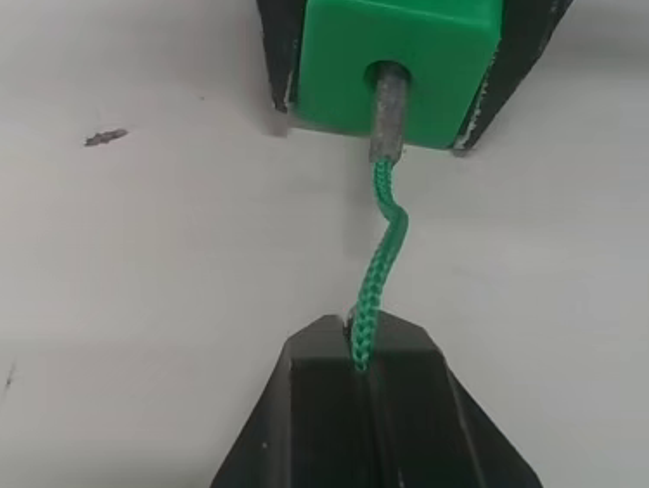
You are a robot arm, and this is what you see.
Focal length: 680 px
From the viewpoint of this shot, is point 438,90 under 6 centimeters away? Return a boolean. False
What's the depth of point 374,386 in this frame? Roughly 7.1 centimeters.
what is distance of point 497,172 to the camera Roughly 12.0 centimeters.
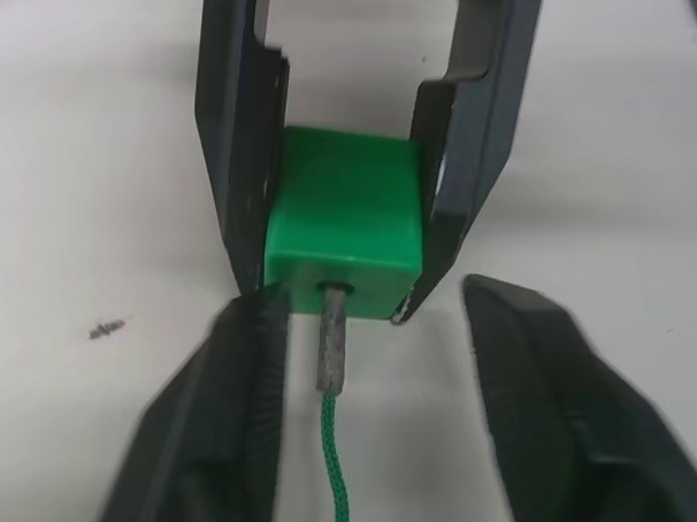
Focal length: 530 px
From the viewpoint of this shot, is point 509,336 under 3 centimeters away? Return a boolean. False
What's the depth of point 286,282 in this frame? Roughly 10.0 centimeters.
what is distance of point 510,499 to the camera Roughly 7.9 centimeters.
